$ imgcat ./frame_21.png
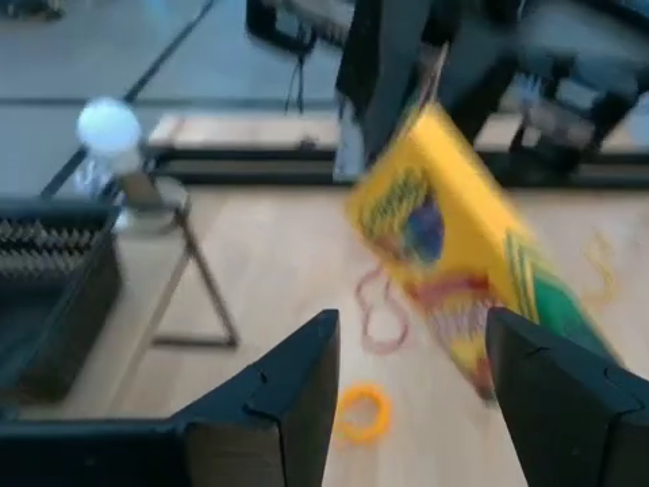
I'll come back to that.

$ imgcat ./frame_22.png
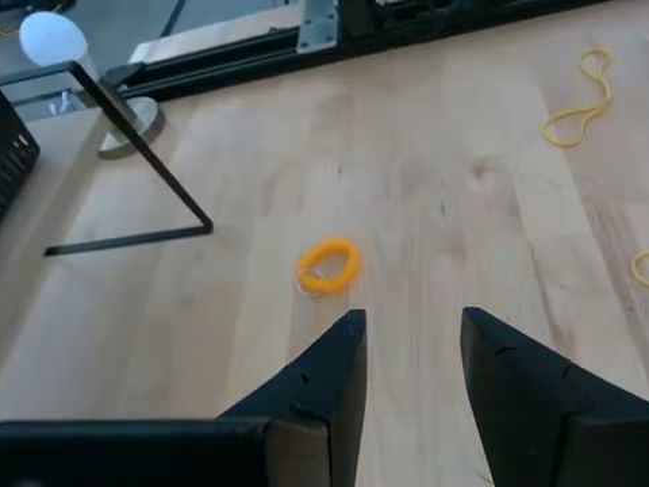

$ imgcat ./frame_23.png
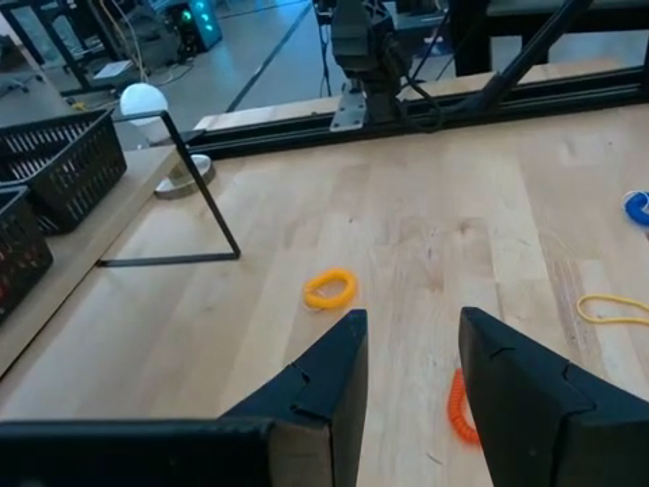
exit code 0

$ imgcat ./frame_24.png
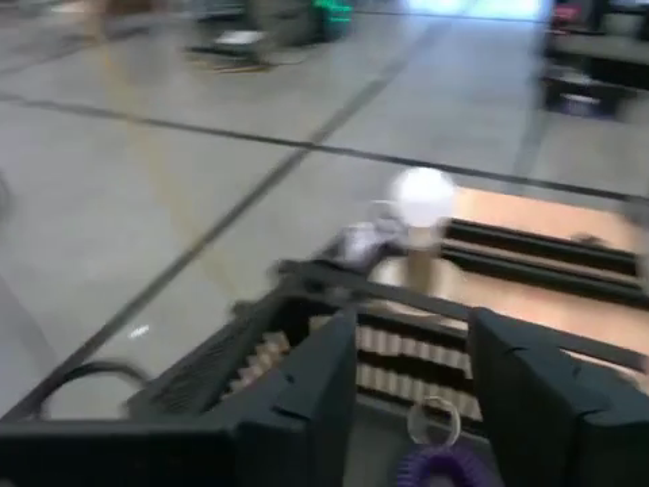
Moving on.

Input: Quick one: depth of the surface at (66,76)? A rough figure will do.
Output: 428 centimeters, roughly.
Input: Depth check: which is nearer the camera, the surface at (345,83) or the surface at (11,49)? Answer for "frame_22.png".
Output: The closer one is the surface at (345,83).
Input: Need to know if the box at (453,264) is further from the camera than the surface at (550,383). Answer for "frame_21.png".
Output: yes
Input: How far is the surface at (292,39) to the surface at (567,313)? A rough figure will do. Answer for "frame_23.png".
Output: Close to 451 centimeters.
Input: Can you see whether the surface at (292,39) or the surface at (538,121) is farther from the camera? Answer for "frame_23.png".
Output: The surface at (292,39), it's more distant.
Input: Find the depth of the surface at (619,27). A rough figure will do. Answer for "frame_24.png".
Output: Close to 71 centimeters.
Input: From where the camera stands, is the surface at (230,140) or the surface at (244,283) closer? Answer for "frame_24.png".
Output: I'd say the surface at (244,283).
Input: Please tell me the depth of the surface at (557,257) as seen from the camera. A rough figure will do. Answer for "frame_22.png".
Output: About 30 centimeters from the camera.
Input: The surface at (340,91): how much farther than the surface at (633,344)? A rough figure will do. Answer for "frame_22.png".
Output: 25 centimeters more distance.
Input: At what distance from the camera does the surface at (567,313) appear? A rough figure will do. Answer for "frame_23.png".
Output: Its depth is about 34 centimeters.
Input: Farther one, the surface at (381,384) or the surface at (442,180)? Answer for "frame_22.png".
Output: Probably the surface at (442,180).
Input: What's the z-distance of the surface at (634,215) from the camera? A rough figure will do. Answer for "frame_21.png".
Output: The depth is 50 centimeters.
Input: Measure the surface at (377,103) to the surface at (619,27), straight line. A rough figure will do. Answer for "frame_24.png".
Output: Around 258 centimeters, point to point.
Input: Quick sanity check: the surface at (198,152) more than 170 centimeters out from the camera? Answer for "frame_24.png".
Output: yes
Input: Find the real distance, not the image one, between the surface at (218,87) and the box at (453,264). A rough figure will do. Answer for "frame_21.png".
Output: 276 centimeters or so.
